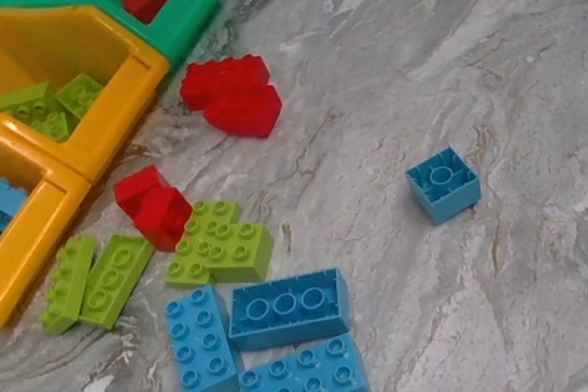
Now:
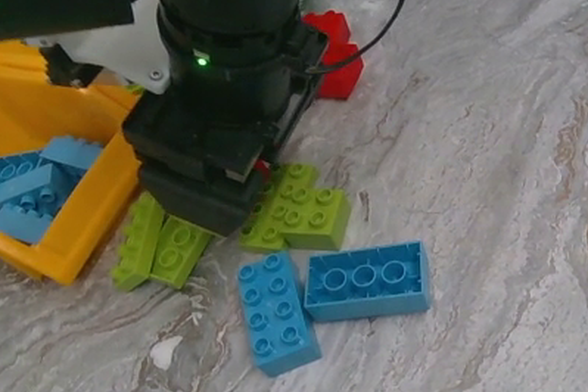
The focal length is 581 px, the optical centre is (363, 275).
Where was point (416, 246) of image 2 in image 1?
[332, 272]
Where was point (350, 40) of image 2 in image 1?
[268, 81]
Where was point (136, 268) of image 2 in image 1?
[65, 311]
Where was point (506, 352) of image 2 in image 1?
[422, 367]
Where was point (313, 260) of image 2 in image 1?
[236, 292]
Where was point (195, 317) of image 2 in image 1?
[125, 356]
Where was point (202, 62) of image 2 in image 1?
moved
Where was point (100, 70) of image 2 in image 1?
moved
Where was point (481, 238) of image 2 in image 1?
[396, 261]
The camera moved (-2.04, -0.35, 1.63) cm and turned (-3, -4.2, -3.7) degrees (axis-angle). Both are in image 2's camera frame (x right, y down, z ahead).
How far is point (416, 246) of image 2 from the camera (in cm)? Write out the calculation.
In image 1: (332, 272)
Lens distortion: small
With the camera's turn undone = (332, 272) rotated by (3, 4.2, 3.7) degrees = (376, 241)
Parallax in x = 376 - 416 = -40 px
Pixels from centre = 376 - 363 = 13 px
Depth = (focal length * move right - pixels from centre * move ahead) / parallax = (581 * (-2.04) - 13 * 1.63) / (-40) = (-1185.24 - 21.19) / (-40) = -1206.43 / (-40) = 30.2 cm
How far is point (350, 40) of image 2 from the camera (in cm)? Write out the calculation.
In image 1: (268, 81)
Lens distortion: small
With the camera's turn undone = (268, 81) rotated by (3, 4.2, 3.7) degrees = (324, 44)
Parallax in x = 324 - 350 = -26 px
Pixels from centre = 324 - 363 = -39 px
Depth = (focal length * move right - pixels from centre * move ahead) / parallax = (581 * (-2.04) - (-39) * 1.63) / (-26) = (-1185.24 - (-63.57)) / (-26) = -1121.67 / (-26) = 43.1 cm
